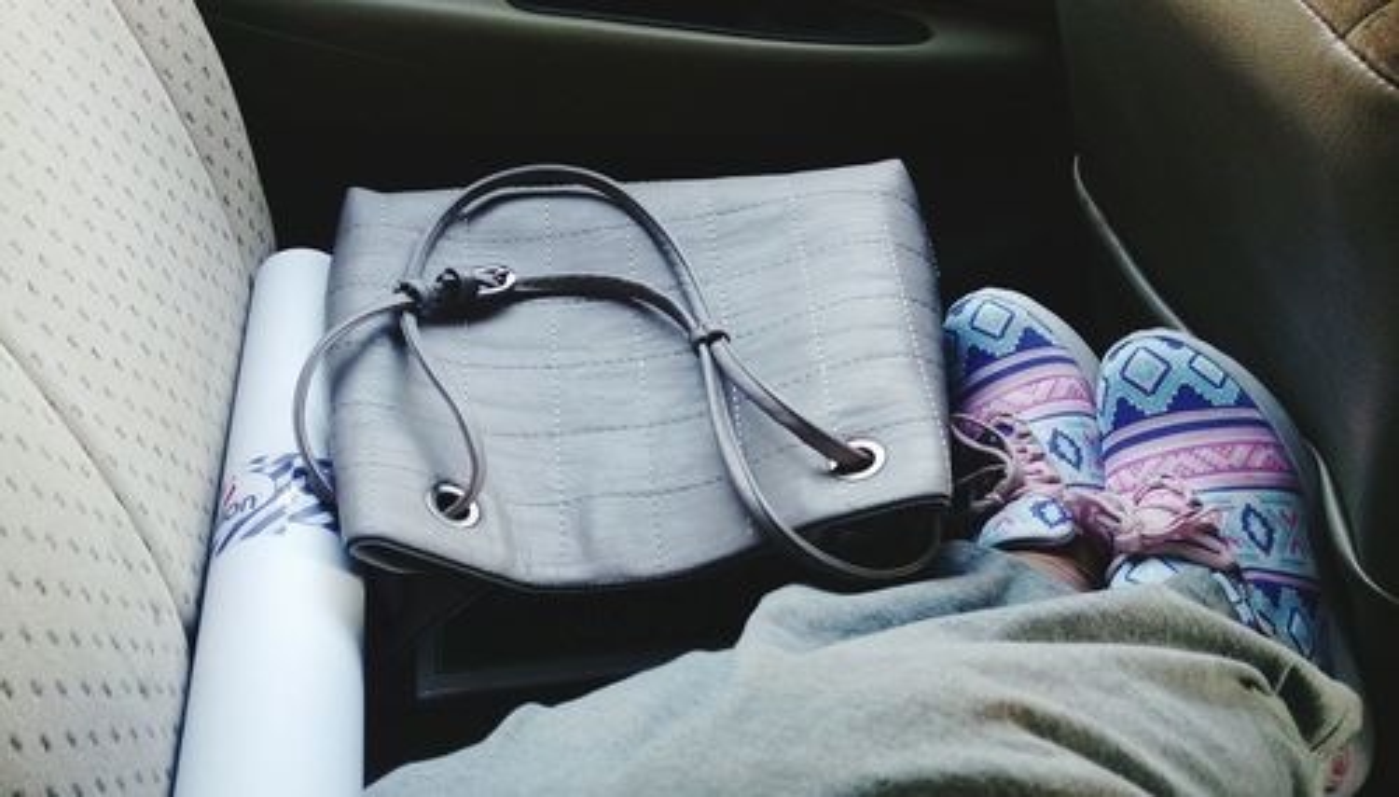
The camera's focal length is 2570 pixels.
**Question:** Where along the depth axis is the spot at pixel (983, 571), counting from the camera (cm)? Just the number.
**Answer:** 123

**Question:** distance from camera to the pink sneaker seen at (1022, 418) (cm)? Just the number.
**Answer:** 145

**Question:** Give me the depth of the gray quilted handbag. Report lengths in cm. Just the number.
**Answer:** 131

